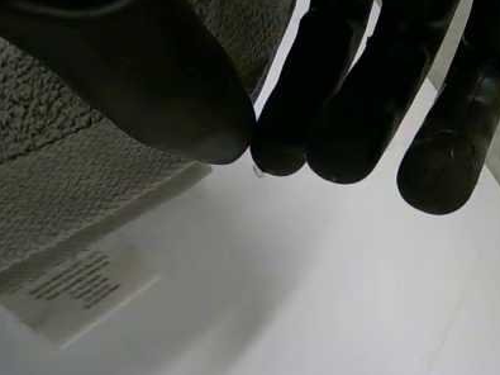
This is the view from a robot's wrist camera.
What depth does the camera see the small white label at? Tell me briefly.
Estimated at 153 millimeters.
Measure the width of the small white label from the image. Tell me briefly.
roughly 22 millimeters
